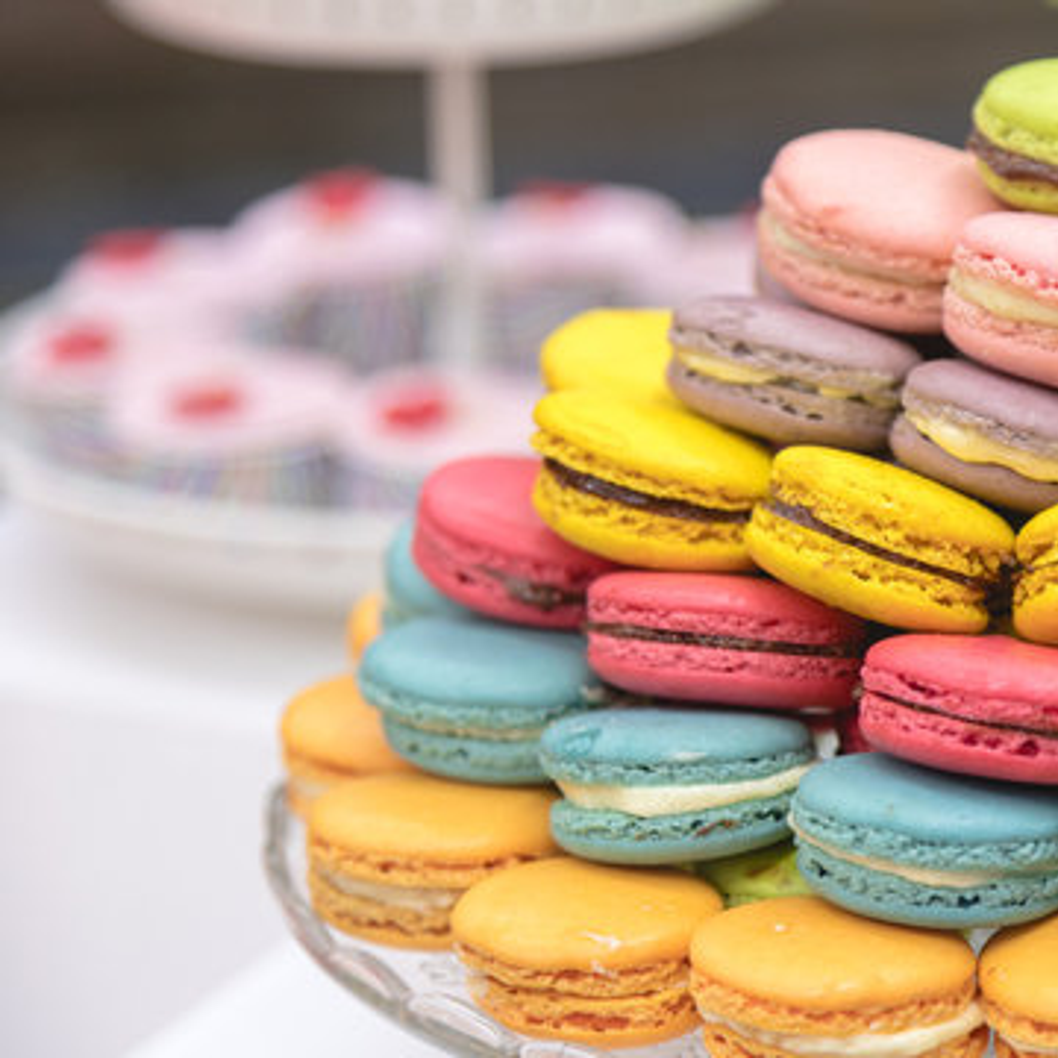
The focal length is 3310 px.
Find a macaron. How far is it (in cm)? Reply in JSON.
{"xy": [933, 844], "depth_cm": 52.1}
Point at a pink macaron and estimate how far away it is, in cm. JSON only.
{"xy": [1006, 709], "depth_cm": 52.0}
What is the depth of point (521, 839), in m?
0.570
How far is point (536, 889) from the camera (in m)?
0.551
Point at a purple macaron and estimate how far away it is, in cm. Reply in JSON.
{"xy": [1018, 439], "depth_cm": 53.9}
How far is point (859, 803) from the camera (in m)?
0.526
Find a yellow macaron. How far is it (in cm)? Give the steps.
Location: (880, 542)
Endpoints: (765, 501), (1000, 583)
Size in pixels = sqrt((1000 - 765)^2 + (583 - 501)^2) = 249 px
Actual size: about 4.1 cm
Distance = focal length * actual size / size in pixels = 3310 * 4.1 / 249 = 54.5 cm
